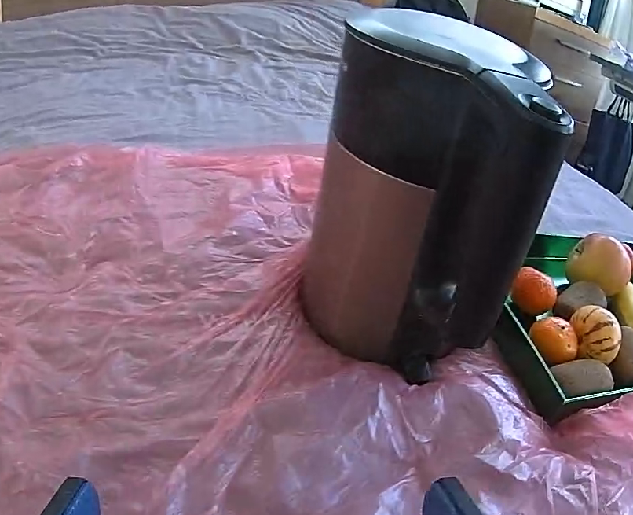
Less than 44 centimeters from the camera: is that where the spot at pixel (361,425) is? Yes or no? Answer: yes
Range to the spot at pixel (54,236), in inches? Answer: approximately 15.7 inches
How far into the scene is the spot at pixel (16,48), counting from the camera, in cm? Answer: approximately 111.7 centimeters
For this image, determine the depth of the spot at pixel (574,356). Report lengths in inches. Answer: approximately 14.0 inches
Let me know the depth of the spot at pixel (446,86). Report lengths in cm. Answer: approximately 23.0 centimeters
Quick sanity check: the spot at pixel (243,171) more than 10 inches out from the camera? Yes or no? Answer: yes
